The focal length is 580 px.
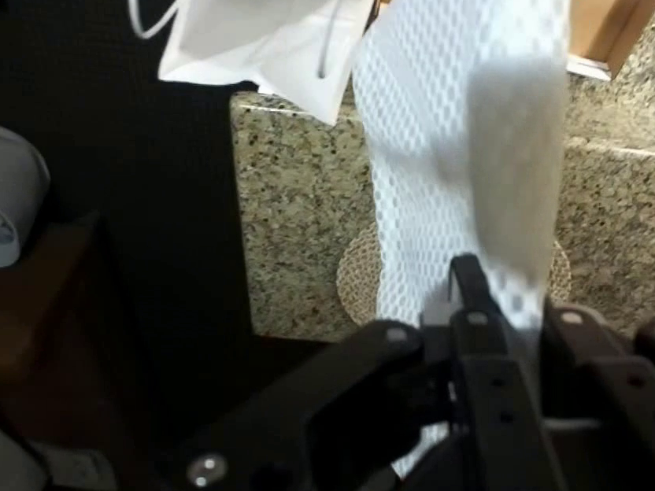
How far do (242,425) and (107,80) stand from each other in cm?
177.7

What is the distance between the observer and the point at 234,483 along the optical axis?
85 mm

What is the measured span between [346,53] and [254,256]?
0.48 meters

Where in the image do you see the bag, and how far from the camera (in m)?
[260, 44], 0.539 m

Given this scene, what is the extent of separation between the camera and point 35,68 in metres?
1.70

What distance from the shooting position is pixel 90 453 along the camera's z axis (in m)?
2.37

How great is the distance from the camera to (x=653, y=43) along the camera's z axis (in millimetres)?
709

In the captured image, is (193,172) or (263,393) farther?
(193,172)

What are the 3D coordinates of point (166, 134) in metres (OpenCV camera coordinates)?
(-0.474, -0.330, 1.783)

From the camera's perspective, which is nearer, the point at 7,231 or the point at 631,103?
the point at 631,103

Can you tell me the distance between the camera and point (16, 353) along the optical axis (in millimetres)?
1766

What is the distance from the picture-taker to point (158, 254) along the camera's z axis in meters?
2.13

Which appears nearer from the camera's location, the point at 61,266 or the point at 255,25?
the point at 255,25

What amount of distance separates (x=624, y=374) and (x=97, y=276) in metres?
2.20

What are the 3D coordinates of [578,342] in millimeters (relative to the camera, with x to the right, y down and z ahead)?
(52, 20, 114)

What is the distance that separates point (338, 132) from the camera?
731 mm

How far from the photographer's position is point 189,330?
7.975 ft

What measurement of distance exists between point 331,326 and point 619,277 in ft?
1.58
